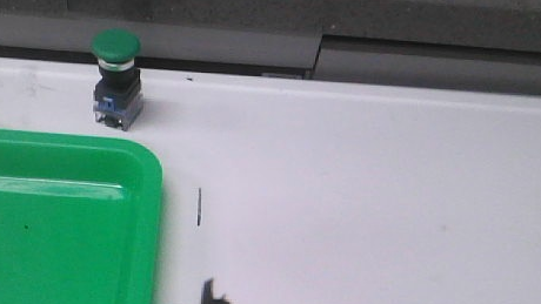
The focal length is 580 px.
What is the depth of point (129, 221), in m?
0.42
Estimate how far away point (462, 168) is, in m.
0.48
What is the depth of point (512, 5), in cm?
48.2
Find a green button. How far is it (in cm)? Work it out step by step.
Position in the image: (114, 46)
Edges: (92, 45), (139, 45)
Apparent size = 139 - 92 = 47 px
Physical size ≈ 3.5 cm
Depth = focal length × physical size / apparent size = 580 × 3.5 / 47 = 43.2 cm
